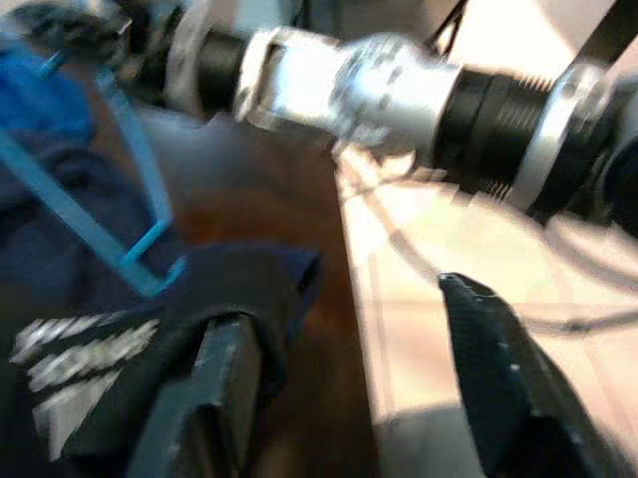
**Question:** Estimate the distance from the camera to the surface at 344,404. Roughly is fine.
**Answer:** About 24 centimeters.

**Question:** Could you figure out which of the surface at 34,275 and the surface at 521,405 is farther away?
**Answer:** The surface at 34,275.

**Question:** Estimate the distance from the camera to the surface at 6,268. Roughly is fine.
**Answer:** About 22 centimeters.

**Question:** Which is nearer to the camera, would you say: the surface at 540,129 or the surface at 90,135?
**Answer:** The surface at 540,129.

